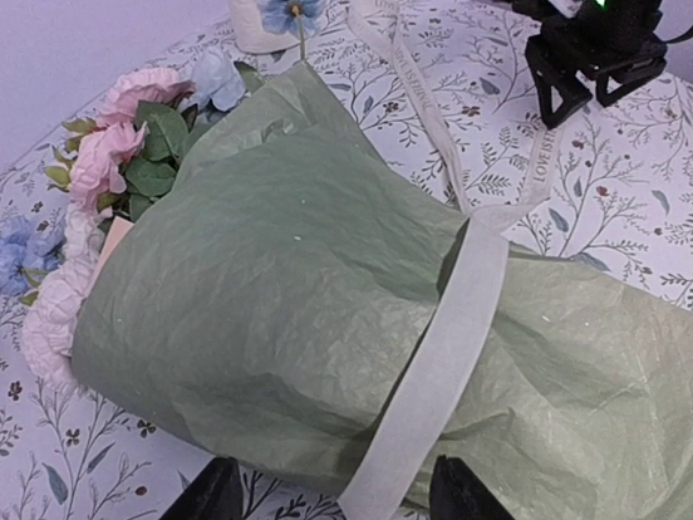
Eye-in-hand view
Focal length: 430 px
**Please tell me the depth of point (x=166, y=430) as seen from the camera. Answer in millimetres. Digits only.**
189

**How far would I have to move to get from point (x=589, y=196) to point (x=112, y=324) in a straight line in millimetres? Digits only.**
337

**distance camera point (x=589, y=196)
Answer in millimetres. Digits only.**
301

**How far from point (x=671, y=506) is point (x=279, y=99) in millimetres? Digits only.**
310

